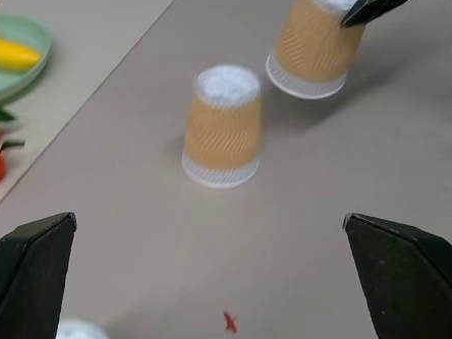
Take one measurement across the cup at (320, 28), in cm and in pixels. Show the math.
Real size ≈ 6.1 cm
Edges: (290, 13), (358, 46)
Size in the image = √((358 - 290)² + (46 - 13)²) = 76 px
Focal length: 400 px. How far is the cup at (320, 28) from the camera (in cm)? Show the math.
Distance = focal length × real size / size in the image = 400 × 6.1 / 76 = 32.1 cm
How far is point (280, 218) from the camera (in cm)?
32.7
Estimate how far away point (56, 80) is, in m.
0.466
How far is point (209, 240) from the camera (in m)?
0.317
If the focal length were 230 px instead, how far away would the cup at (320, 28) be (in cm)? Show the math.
Distance = focal length × real size / size in the image = 230 × 6.1 / 76 = 18.5 cm
